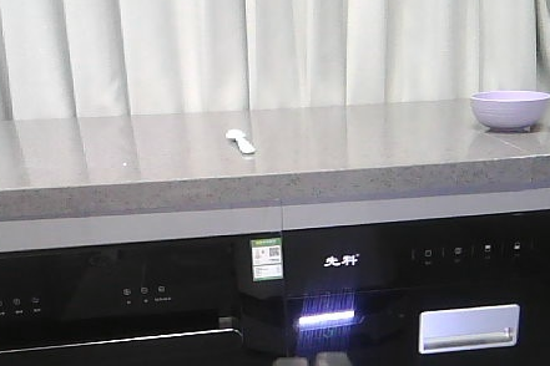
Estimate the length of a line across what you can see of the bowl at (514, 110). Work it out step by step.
Real size ≈ 11.4 cm
Opposite edges: (473, 110), (544, 110)
Size in the image = 544 − 473 = 71 px
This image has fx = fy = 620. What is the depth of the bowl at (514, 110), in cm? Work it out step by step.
Depth = focal length × real size / size in the image = 620 × 11.4 / 71 = 99.5 cm
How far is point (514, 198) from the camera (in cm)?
93.1
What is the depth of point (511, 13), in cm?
146.3
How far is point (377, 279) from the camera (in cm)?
95.2
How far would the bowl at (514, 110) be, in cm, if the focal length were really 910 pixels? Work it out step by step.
Depth = focal length × real size / size in the image = 910 × 11.4 / 71 = 146.1 cm
